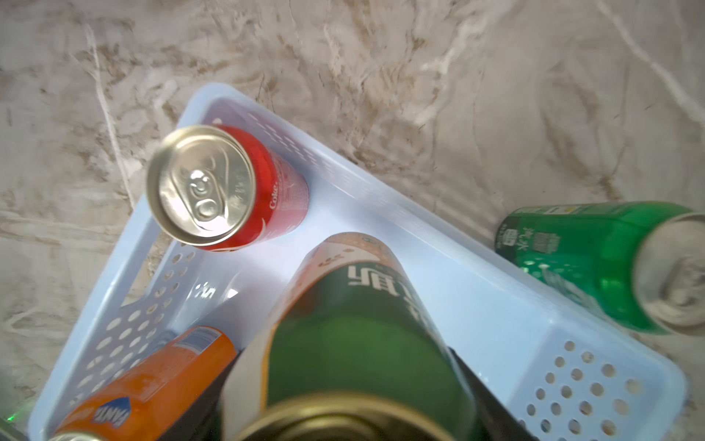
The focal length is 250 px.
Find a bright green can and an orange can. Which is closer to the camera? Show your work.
Bright green can: at (620, 256), depth ≈ 12.6 cm
Orange can: at (162, 398), depth ≈ 15.2 cm
Depths: 12.6 < 15.2
Closer: bright green can
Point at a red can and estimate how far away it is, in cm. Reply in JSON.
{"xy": [226, 195], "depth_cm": 12.2}
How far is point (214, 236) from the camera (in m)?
0.121
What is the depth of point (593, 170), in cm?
22.5
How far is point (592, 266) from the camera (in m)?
0.136
